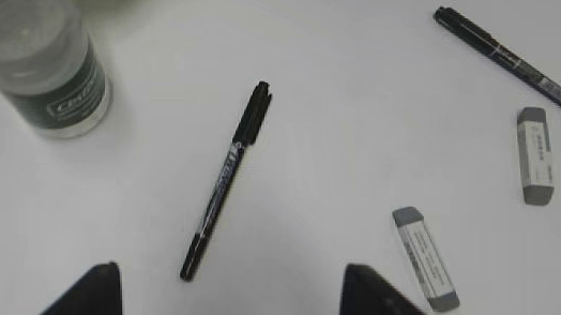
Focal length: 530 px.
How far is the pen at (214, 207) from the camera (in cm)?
35.3
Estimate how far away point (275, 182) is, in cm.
35.0
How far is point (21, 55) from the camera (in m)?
0.250
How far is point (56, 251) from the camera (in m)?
0.331
